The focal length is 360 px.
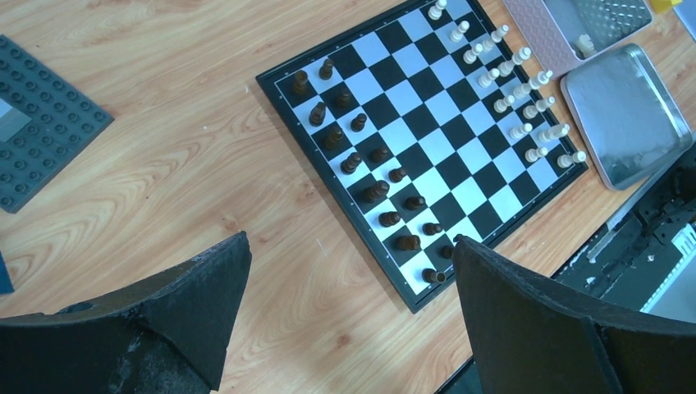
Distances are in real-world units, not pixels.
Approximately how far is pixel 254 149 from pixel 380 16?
0.228 meters

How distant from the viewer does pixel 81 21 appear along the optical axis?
14.83 inches

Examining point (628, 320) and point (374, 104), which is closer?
point (628, 320)

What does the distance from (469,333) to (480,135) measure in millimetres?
361

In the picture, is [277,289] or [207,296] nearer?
[207,296]

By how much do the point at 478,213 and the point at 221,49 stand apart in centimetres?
35.8

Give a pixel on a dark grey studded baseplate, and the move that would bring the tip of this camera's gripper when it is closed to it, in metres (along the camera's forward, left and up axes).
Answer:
(41, 123), offset (0.196, 0.307, 0.093)

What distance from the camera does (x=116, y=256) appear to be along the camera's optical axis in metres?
0.352

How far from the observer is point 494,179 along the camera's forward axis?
17.37 inches

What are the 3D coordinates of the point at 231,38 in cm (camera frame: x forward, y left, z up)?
(41.2, 14.3, 18.8)

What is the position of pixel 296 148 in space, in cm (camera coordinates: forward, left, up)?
(41.1, 6.7, 6.0)

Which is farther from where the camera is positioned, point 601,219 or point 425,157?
point 601,219

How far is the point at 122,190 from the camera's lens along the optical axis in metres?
0.362

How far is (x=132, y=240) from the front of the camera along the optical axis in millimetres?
358

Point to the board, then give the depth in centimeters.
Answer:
(436, 139), 43.0 centimeters

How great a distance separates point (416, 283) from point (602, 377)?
0.343 meters

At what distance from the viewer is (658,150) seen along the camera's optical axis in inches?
20.97

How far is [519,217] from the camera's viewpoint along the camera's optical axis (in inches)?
17.43

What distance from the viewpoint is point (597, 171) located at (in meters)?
0.501
